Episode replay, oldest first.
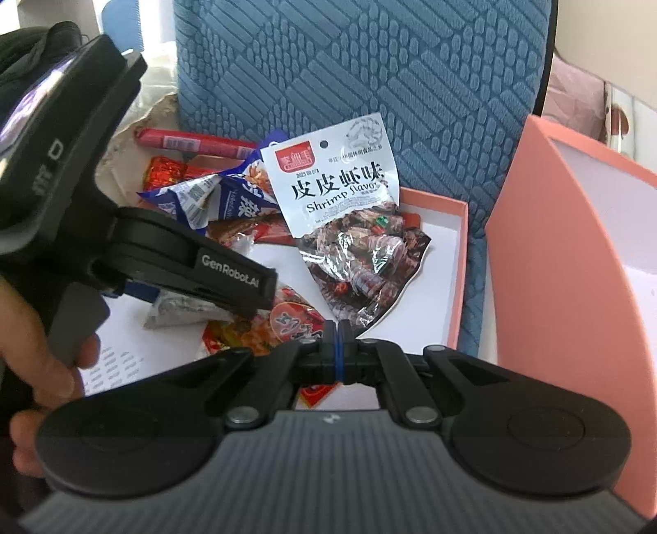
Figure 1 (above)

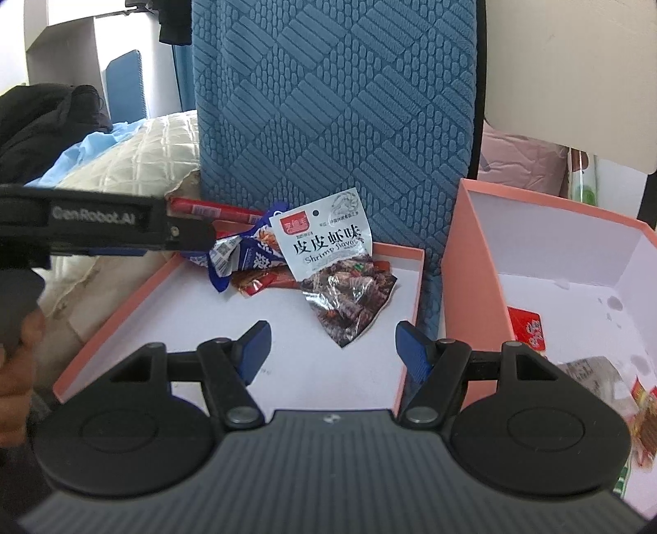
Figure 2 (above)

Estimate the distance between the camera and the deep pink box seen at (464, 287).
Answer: 24.8 cm.
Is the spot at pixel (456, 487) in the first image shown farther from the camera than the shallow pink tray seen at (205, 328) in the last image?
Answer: No.
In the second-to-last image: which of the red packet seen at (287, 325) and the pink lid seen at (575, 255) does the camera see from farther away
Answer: The red packet.
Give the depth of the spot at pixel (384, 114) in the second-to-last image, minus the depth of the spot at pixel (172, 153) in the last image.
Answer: -14.0 cm.
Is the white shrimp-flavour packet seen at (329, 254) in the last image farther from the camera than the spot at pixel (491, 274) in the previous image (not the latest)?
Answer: Yes.
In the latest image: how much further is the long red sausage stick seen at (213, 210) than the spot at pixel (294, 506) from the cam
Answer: 35.6 cm.
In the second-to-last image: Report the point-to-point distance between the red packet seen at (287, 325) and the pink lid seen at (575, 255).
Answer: 18.1 cm.
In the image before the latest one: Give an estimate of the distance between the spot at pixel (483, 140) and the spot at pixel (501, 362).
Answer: 17.4 cm.
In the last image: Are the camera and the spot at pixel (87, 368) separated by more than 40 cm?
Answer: No.
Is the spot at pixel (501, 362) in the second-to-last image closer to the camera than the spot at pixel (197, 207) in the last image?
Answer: Yes.
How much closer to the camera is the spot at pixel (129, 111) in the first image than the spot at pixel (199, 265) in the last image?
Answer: 13.8 cm.
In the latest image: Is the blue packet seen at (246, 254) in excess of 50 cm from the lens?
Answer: No.
